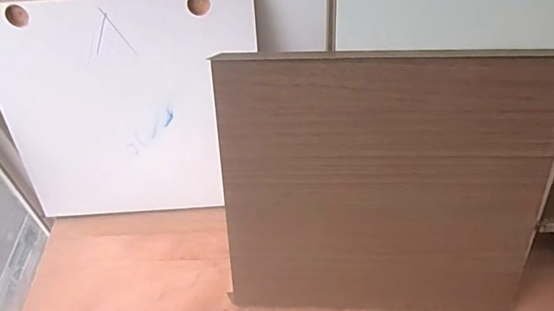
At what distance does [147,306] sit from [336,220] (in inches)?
14.30

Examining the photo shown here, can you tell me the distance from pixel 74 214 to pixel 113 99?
0.941 ft

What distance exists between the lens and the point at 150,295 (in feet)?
2.708

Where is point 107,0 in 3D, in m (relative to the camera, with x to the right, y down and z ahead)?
(-0.263, -0.240, 0.724)

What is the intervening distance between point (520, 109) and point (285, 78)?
31.6 centimetres

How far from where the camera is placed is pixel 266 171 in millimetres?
695

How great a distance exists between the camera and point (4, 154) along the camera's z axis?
101.1 centimetres

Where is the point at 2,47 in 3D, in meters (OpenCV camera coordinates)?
(-0.433, -0.171, 0.738)

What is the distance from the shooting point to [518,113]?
0.629 m

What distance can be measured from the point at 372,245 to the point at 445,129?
22.8 centimetres

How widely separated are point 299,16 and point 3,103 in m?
0.665

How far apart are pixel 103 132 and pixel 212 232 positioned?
0.910 feet

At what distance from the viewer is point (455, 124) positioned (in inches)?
25.12

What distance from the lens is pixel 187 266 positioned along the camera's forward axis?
86.8cm

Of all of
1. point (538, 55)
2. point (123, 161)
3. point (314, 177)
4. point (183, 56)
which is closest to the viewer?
point (538, 55)

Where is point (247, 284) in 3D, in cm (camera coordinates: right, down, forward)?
(-4.9, 21.9, 79.4)

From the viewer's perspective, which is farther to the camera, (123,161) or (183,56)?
(123,161)

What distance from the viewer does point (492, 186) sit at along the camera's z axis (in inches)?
26.47

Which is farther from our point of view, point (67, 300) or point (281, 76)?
point (67, 300)

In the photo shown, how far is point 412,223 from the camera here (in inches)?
28.53

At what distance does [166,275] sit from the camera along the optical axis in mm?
853

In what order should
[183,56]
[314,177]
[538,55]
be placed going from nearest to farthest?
[538,55] → [314,177] → [183,56]

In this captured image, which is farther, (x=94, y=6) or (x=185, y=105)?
(x=185, y=105)
